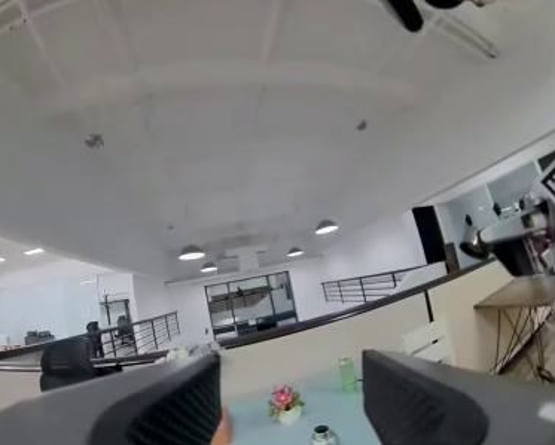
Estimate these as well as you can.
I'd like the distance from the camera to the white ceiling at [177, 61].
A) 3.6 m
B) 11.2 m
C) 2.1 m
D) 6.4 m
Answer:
C
